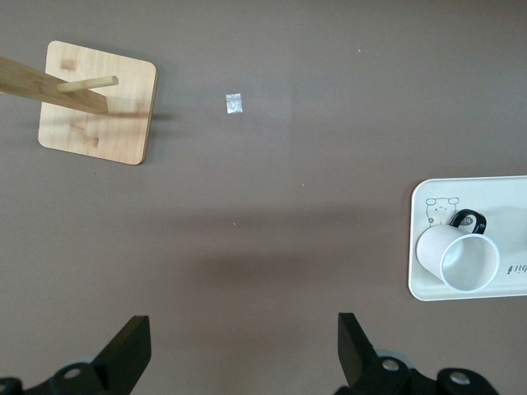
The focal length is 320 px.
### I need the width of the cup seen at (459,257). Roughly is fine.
10 cm

